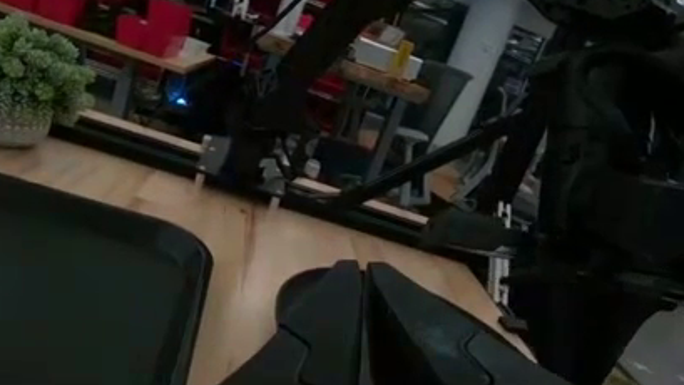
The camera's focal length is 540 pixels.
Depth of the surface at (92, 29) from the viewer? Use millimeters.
about 2423 millimeters
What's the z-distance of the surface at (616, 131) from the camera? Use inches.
about 11.8 inches
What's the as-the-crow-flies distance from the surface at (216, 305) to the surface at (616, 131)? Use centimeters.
about 34.5 centimeters
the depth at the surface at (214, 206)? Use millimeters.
about 704 millimeters
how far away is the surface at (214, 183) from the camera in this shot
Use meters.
about 0.774 meters
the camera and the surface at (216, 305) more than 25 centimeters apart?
yes
